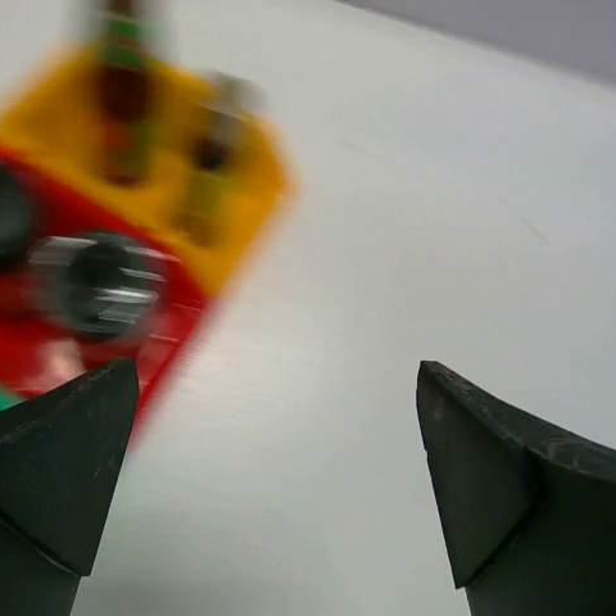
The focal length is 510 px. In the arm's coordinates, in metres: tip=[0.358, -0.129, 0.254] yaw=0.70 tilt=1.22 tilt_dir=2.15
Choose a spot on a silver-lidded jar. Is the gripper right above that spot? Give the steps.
Silver-lidded jar: at (99, 285)
Where the gripper would land: (184, 431)
Gap right in the picture ≈ -0.062 m
Gap up in the picture ≈ 0.065 m
Picture right, in the arm's axes = (cos(yaw), sin(yaw)) = (cos(0.70), sin(0.70)) = (0.765, 0.644)
Picture up, in the arm's axes = (-sin(yaw), cos(yaw)) = (-0.644, 0.765)
Move = gap right * picture right + gap up * picture up = -0.062 * (0.765, 0.644) + 0.065 * (-0.644, 0.765) = (-0.089, 0.010) m
Target = tip + move = (0.358, -0.129) + (-0.089, 0.010) = (0.269, -0.119) m
Length of the move = sqrt((-0.089)^2 + 0.010^2) = 0.090 m
Lined up (within 0.02 m)? 0.090 >= 0.02, so no
